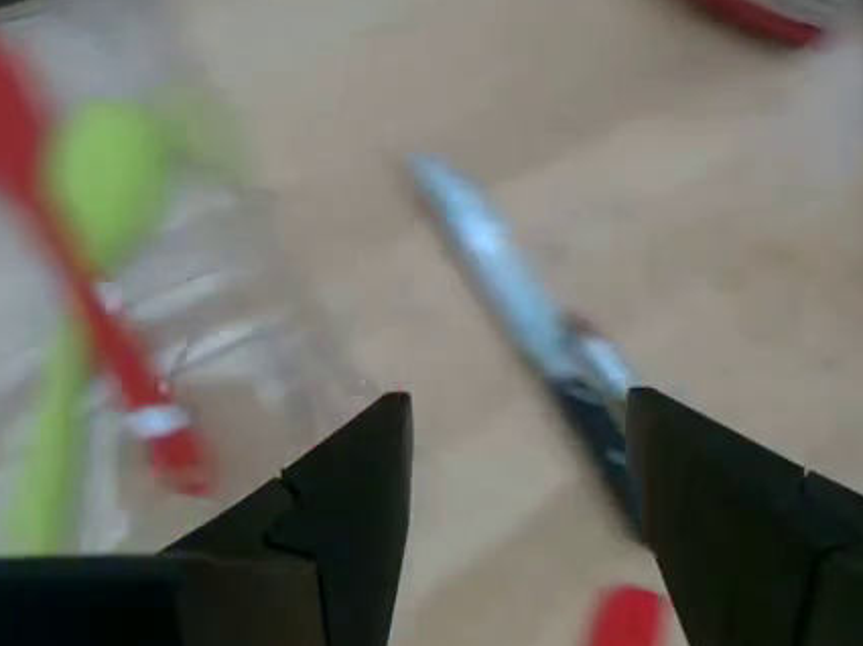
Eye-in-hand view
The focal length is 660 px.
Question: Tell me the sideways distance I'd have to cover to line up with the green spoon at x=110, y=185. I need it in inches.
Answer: Should be 5.7 inches to the left.

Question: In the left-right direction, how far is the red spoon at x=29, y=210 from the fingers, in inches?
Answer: Best guess: 6.7 inches to the left.

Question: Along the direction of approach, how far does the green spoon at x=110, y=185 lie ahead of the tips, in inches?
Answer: Approx. 6.3 inches.

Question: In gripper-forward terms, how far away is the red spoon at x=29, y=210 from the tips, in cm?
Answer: 14.7 centimetres from the fingertips.

